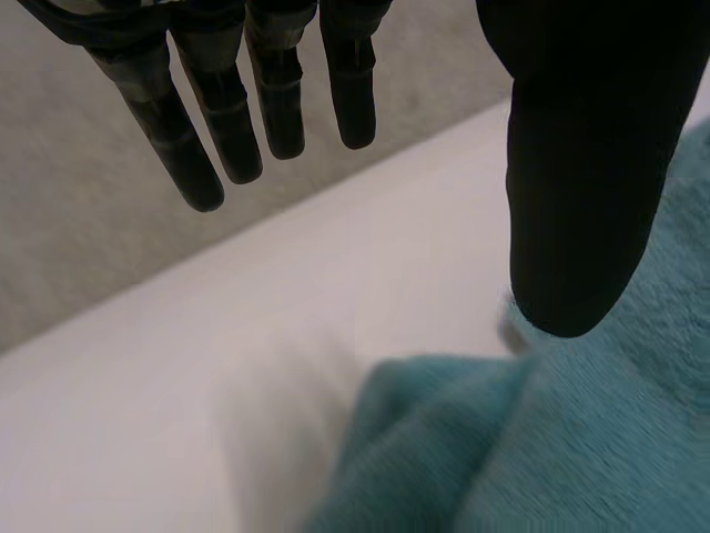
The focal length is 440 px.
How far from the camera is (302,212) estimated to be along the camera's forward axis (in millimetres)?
656

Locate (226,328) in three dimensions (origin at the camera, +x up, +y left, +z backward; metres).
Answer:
(-0.053, 0.117, -0.396)

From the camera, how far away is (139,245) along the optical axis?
2.070 feet

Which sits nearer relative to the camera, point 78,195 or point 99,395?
point 99,395

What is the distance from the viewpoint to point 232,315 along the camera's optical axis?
0.409 m

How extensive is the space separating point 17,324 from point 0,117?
0.893ft

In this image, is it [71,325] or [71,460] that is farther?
[71,325]

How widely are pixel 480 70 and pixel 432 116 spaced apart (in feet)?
0.424

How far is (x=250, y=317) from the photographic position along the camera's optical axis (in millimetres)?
400

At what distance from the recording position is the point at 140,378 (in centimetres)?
37.1

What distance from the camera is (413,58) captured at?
2.383 ft

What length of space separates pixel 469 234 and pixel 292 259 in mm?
204

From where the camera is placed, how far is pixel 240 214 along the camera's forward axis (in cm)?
67.8

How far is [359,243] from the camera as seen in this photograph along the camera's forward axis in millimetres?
469

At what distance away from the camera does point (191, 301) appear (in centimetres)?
51.8

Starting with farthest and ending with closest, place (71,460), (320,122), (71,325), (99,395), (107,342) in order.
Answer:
(320,122), (71,325), (107,342), (99,395), (71,460)

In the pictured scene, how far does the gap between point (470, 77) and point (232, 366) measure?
2.238 ft

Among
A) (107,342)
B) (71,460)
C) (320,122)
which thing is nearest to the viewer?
(71,460)

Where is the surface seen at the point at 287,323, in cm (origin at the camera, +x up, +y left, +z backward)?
(-4.6, 5.9, -37.7)

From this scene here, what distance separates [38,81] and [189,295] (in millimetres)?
323

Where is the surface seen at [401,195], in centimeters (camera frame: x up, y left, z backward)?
(9.4, -5.7, -55.3)

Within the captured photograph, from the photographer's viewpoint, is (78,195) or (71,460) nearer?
(71,460)

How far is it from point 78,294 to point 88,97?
0.269 meters
